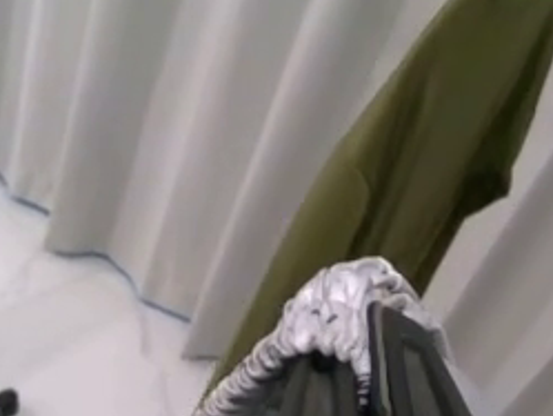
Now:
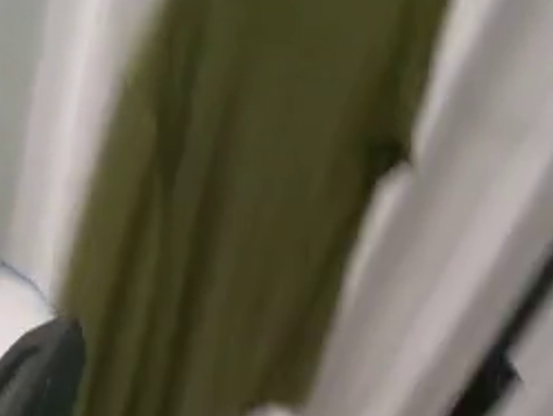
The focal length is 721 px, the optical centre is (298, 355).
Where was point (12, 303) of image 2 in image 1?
[107, 295]
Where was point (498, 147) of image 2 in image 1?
out of view
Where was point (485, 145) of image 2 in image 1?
out of view
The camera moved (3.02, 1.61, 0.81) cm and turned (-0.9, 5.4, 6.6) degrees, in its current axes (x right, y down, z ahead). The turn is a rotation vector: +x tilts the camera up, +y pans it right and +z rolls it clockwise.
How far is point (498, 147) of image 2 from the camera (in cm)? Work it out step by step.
Match in image 1: out of view, so can't triangulate
Depth ≈ 105.7 cm
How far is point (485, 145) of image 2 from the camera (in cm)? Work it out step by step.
Match in image 1: out of view, so can't triangulate
Depth ≈ 106.2 cm
